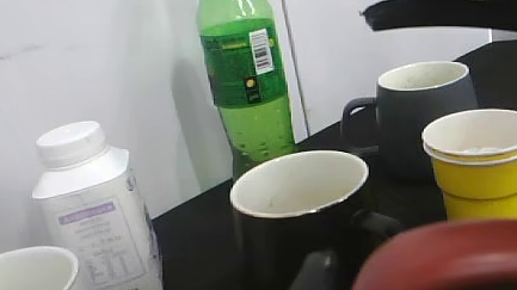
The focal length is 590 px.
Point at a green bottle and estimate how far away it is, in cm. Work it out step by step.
Pixel: (238, 49)
Endpoints: (202, 49), (276, 33)
Size in the image = √((276 − 202)² + (49 − 33)²) = 76 px
True size ≈ 5.9 cm
Depth = focal length × true size / size in the image = 590 × 5.9 / 76 = 45.8 cm
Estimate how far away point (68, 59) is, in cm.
45.0
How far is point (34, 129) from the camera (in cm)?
43.8
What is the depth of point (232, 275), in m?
0.40
